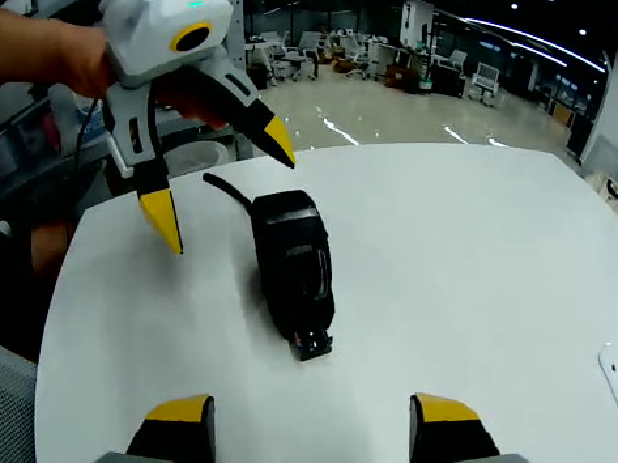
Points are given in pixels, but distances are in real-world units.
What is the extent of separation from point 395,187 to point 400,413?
10.69 inches

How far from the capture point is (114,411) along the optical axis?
0.458ft

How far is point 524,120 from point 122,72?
576.8 cm

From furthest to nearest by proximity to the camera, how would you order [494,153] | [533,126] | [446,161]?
[533,126]
[494,153]
[446,161]

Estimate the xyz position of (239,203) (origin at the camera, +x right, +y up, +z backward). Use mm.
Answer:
(-82, 34, -321)

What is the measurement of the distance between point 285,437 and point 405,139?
2664 millimetres

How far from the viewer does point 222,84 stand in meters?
0.187

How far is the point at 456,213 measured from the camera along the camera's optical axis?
1.025ft

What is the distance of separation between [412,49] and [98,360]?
17.276 ft

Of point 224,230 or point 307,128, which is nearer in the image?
point 224,230

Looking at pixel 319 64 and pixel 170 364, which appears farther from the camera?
pixel 319 64

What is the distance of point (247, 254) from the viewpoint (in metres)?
0.260

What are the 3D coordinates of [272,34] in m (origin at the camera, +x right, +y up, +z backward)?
(-0.695, 3.716, -4.201)

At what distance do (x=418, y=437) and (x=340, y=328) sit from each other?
0.136m

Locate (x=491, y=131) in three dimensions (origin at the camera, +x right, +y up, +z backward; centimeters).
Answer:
(239.2, 142.5, -294.3)

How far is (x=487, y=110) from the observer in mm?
3724

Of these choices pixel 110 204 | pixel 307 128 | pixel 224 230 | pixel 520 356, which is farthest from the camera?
pixel 307 128

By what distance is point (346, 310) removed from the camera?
0.703 feet

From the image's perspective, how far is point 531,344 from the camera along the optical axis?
179 millimetres

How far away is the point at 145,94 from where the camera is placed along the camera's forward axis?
0.493 feet

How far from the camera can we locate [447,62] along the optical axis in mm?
3917

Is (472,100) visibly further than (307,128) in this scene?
Yes
